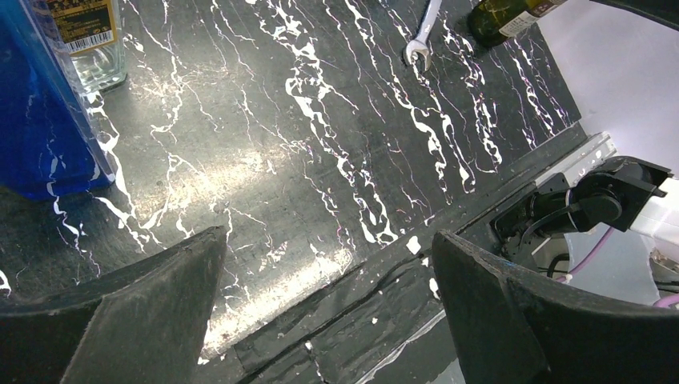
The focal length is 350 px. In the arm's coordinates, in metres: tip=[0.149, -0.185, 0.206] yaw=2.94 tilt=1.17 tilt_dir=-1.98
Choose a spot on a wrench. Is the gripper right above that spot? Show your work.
Wrench: at (415, 48)
Going straight down, the gripper lands at: (236, 261)
Gap right in the image ~ 0.215 m
Gap up in the image ~ 0.289 m
Image right, in the arm's axes = (cos(yaw), sin(yaw)) = (cos(2.94), sin(2.94)) = (-0.980, 0.200)
Image up, in the arm's axes = (-sin(yaw), cos(yaw)) = (-0.200, -0.980)
Move = gap right * image right + gap up * image up = 0.215 * (-0.980, 0.200) + 0.289 * (-0.200, -0.980) = (-0.269, -0.240) m
Target = tip + move = (0.149, -0.185) + (-0.269, -0.240) = (-0.120, -0.425) m
Length of the move = sqrt((-0.269)**2 + (-0.240)**2) = 0.361 m
Lined up (within 0.02 m)? 0.361 >= 0.02, so no
